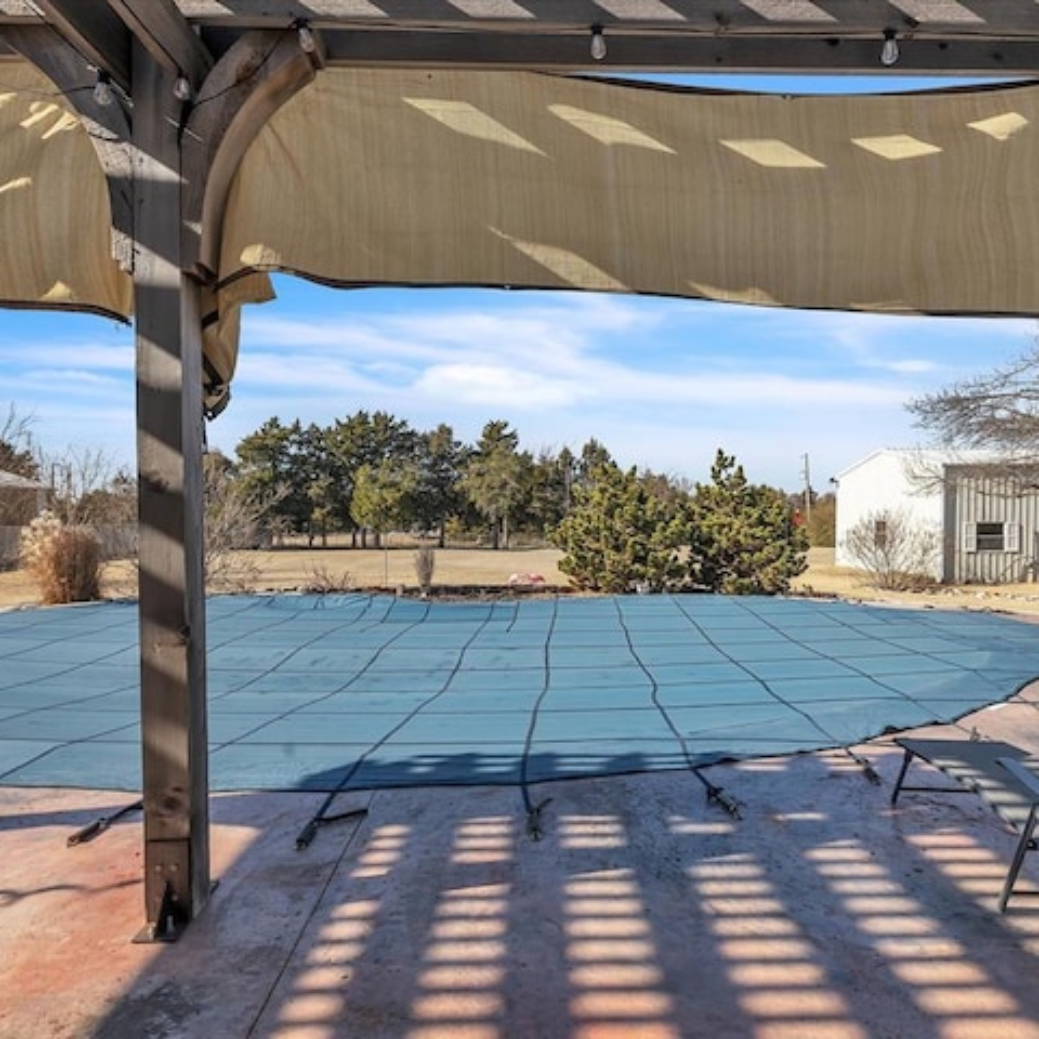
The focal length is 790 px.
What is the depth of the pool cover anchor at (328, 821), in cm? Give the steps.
Edges: (294, 845), (366, 806)
Actual size ≈ 32.5 cm
Apparent size = √((366 − 294)² + (845 − 806)²) = 82 px
Depth = focal length × actual size ÷ apparent size = 790 × 32.5 ÷ 82 = 313.1 cm
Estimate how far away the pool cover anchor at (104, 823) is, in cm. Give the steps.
Edges: (66, 845), (142, 802)
Actual size ≈ 34.0 cm
Apparent size = √((142 − 66)² + (845 − 802)²) = 87 px
Depth = focal length × actual size ÷ apparent size = 790 × 34.0 ÷ 87 = 308.7 cm
